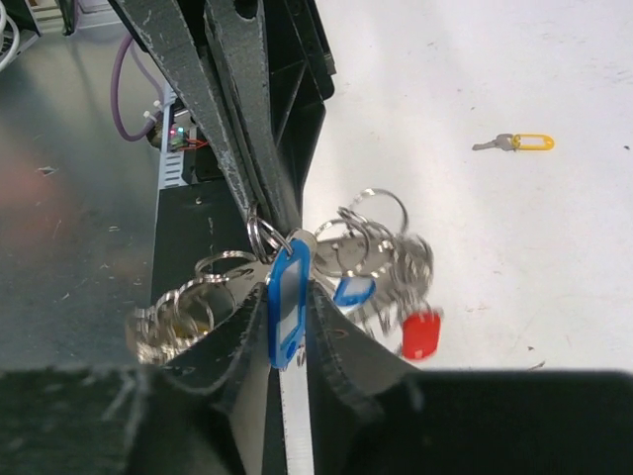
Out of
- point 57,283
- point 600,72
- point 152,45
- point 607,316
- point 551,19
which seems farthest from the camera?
point 551,19

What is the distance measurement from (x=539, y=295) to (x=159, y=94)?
0.523 meters

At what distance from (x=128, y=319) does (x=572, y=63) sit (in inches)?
24.64

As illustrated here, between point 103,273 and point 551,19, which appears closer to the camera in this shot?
point 103,273

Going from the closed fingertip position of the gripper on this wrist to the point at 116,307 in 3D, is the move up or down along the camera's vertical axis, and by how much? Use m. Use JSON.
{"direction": "down", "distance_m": 0.053}

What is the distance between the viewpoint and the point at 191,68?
138mm

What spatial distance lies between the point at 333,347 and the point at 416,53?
59.3cm

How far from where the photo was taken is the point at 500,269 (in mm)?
433

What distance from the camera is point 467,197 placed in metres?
0.477

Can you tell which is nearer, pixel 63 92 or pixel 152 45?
pixel 152 45

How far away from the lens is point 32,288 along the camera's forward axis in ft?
1.447

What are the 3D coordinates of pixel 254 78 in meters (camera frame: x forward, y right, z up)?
(0.138, -0.020, 0.052)

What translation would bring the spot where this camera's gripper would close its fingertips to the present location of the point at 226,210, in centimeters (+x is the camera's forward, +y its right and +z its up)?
(33.0, -9.3, 5.0)

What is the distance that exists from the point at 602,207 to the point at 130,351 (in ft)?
1.662

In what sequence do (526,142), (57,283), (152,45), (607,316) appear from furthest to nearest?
(526,142) > (57,283) > (607,316) > (152,45)

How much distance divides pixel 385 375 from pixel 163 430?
1.74 inches

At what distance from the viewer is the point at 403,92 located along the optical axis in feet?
1.838

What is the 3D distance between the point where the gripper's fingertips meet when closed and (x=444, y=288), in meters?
0.309

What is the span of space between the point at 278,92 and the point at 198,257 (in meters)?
0.315

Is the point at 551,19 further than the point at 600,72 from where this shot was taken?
Yes

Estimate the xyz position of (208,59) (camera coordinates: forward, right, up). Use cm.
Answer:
(13.8, -3.6, 5.8)

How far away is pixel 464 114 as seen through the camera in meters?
0.537

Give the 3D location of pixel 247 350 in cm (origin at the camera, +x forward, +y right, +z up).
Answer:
(8.6, -1.4, -2.3)

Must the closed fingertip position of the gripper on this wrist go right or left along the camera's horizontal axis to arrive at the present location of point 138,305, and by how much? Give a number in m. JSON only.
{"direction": "left", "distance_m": 0.173}

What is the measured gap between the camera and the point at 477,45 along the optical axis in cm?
59.9

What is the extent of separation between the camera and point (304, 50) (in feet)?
0.579

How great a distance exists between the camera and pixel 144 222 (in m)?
0.477
